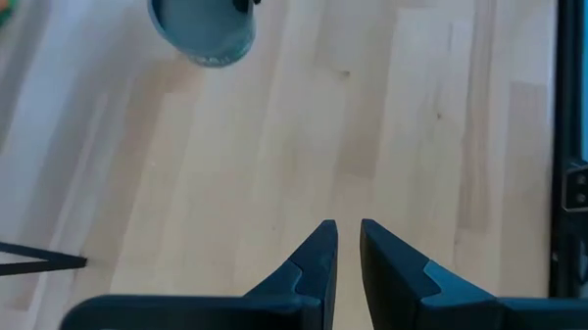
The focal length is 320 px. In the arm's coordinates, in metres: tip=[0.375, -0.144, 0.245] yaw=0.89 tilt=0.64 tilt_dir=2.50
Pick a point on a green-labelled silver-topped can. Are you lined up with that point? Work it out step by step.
Green-labelled silver-topped can: at (206, 26)
Where the gripper would land, going straight down: (334, 260)
Offset right in the image ≈ -0.087 m
Offset up in the image ≈ 0.148 m
Image right, in the arm's axes = (cos(yaw), sin(yaw)) = (cos(0.89), sin(0.89)) = (0.629, 0.777)
Image up, in the arm's axes = (-sin(yaw), cos(yaw)) = (-0.777, 0.629)
Move = offset right · image right + offset up · image up = -0.087 · (0.629, 0.777) + 0.148 · (-0.777, 0.629) = (-0.170, 0.025) m
Goal = tip + move = (0.375, -0.144) + (-0.170, 0.025) = (0.205, -0.119) m
Distance to move = √((-0.170)² + 0.025²) = 0.172 m
Lined up (within 0.02 m)? 0.172 ≥ 0.02, so no
